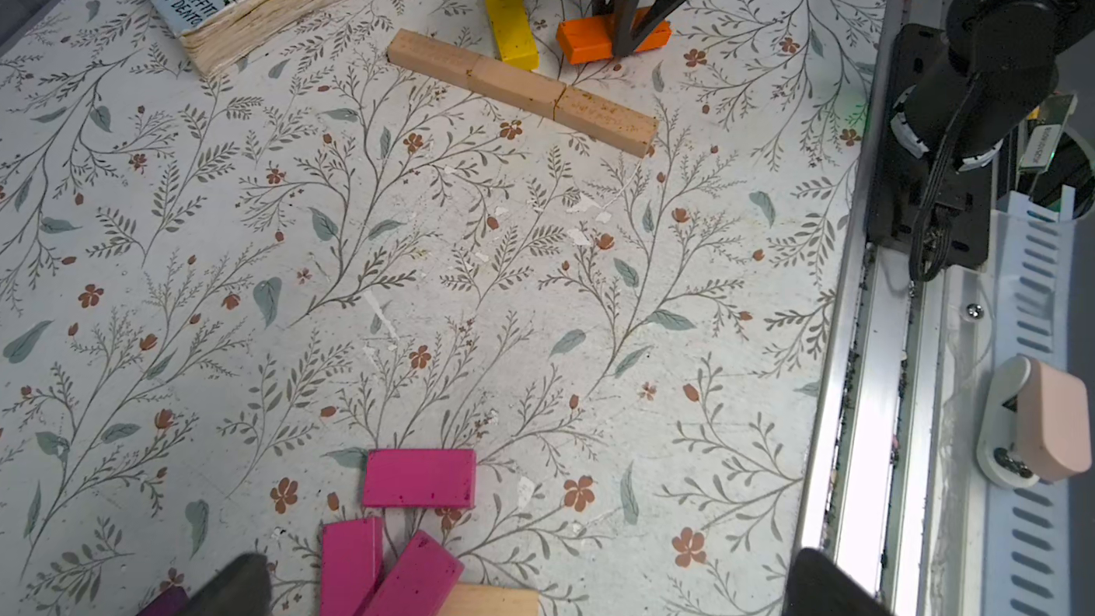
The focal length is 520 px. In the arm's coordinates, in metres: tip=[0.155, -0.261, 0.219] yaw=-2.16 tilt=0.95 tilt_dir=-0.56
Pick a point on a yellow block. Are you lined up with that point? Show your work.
Yellow block: at (510, 21)
Spot straight below the gripper: (545, 574)
Gap right in the picture ~ -0.018 m
Gap up in the picture ~ 0.376 m
Picture right, in the arm's axes = (cos(yaw), sin(yaw)) = (cos(-2.16), sin(-2.16)) = (-0.556, -0.831)
Picture up, in the arm's axes = (-sin(yaw), cos(yaw)) = (0.831, -0.556)
Move = gap right * picture right + gap up * picture up = -0.018 * (-0.556, -0.831) + 0.376 * (0.831, -0.556) = (0.322, -0.194) m
Target = tip + move = (0.155, -0.261) + (0.322, -0.194) = (0.477, -0.455) m
Length of the move = sqrt(0.322**2 + (-0.194)**2) = 0.376 m
Lined up (within 0.02 m)? 0.376 >= 0.02, so no
